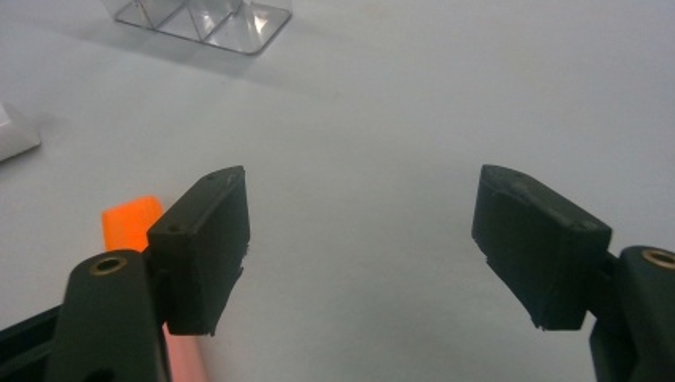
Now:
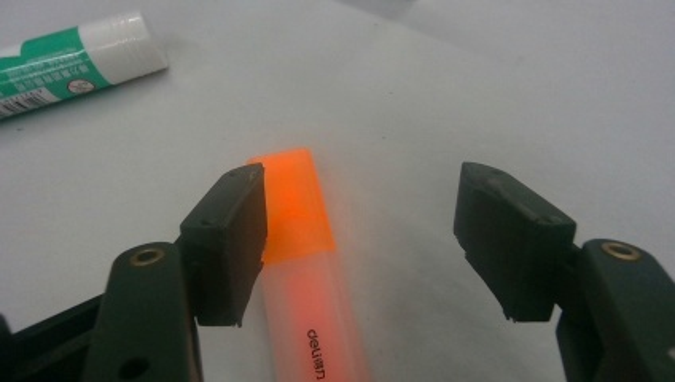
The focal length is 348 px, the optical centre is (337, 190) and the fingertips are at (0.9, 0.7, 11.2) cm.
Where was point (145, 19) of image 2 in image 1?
[8, 107]
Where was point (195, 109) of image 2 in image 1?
[66, 176]
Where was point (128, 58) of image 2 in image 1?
out of view
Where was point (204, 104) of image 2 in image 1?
[75, 171]
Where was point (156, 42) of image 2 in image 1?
[23, 124]
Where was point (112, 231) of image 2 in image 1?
out of view
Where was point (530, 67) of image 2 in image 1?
[345, 100]
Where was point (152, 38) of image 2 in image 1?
[15, 123]
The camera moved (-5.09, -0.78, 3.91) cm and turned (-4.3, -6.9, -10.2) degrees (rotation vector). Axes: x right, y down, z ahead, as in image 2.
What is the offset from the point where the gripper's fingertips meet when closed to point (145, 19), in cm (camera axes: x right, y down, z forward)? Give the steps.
Match in image 1: (8, 107)
Lens distortion: small
Without the rotation = (8, 107) rotated by (4.3, 6.9, 10.2) degrees = (92, 38)
Disparity in x = 92 - 145 = -53 px
Pixels from centre = 92 - 337 = -245 px
Depth = (focal length * move right - pixels from centre * move ahead) / disparity = (348 * (-5.09) - (-245) * 3.91) / (-53) = (-1771.32 - (-957.95)) / (-53) = -813.37 / (-53) = 15.3 cm
Right of the camera = (x - centre x) * depth / focal length = (145 - 337) * 15.3 / 348 = -8.4 cm
Down from the camera = (y - centre y) * depth / focal length = (19 - 190) * 15.3 / 348 = -7.5 cm
From the fingertips = (right, down, depth) - fingertips = (-8.4, -7.5, 15.3) - (0.9, 0.7, 11.2) = (-9.3, -8.2, 4.1) cm
Between the fingers? no
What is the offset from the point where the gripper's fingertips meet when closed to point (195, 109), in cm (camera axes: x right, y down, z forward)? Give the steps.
Match in image 1: (66, 176)
Lens distortion: small
Without the rotation = (66, 176) rotated by (4.3, 6.9, 10.2) degrees = (134, 111)
Disparity in x = 134 - 195 = -61 px
Pixels from centre = 134 - 337 = -203 px
Depth = (focal length * move right - pixels from centre * move ahead) / disparity = (348 * (-5.09) - (-203) * 3.91) / (-61) = (-1771.32 - (-793.73)) / (-61) = -977.59 / (-61) = 16.0 cm
Right of the camera = (x - centre x) * depth / focal length = (195 - 337) * 16.0 / 348 = -6.5 cm
Down from the camera = (y - centre y) * depth / focal length = (109 - 190) * 16.0 / 348 = -3.7 cm
From the fingertips = (right, down, depth) - fingertips = (-6.5, -3.7, 16.0) - (0.9, 0.7, 11.2) = (-7.4, -4.4, 4.8) cm
Between the fingers? no
